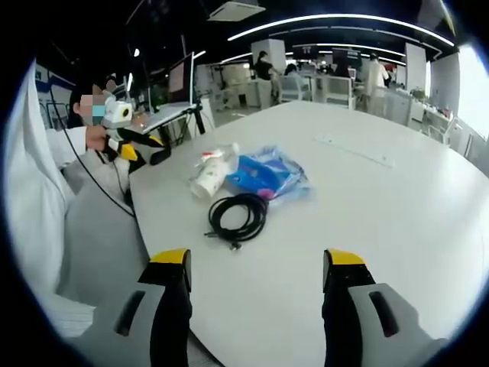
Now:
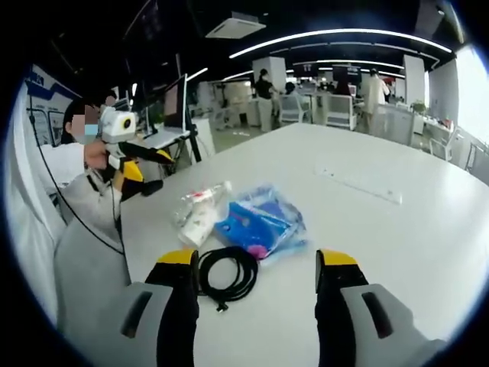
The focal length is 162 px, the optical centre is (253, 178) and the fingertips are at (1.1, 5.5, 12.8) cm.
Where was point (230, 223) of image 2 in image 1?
[239, 175]
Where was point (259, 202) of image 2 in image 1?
[264, 159]
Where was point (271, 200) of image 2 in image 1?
[275, 159]
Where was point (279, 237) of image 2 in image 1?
[284, 181]
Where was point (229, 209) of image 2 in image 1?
[239, 163]
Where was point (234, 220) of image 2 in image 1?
[243, 173]
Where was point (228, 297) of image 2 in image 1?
[240, 238]
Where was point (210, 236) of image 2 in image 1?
[221, 188]
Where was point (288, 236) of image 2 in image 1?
[292, 183]
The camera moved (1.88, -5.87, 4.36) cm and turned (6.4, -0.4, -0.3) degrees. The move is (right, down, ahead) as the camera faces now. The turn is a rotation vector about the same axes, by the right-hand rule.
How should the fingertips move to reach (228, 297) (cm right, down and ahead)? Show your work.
Match in image 1: (240, 238)
Lens distortion: too large to triangulate
Depth by eye ≈ 19.4 cm
Right of the camera ≈ -3.8 cm
Down from the camera ≈ 18.1 cm
Offset = (right, down, depth) - fingertips = (-3.8, 18.1, 19.4) - (1.1, 5.5, 12.8) = (-4.9, 12.6, 6.6) cm
Between the fingers? no
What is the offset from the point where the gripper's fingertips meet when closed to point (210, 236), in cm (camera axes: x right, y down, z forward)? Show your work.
Match in image 1: (221, 188)
Lens distortion: too large to triangulate
Depth by eye ≈ 32.3 cm
Right of the camera ≈ -9.3 cm
Down from the camera ≈ 12.5 cm
Offset = (right, down, depth) - fingertips = (-9.3, 12.5, 32.3) - (1.1, 5.5, 12.8) = (-10.4, 7.0, 19.5) cm
Between the fingers? no
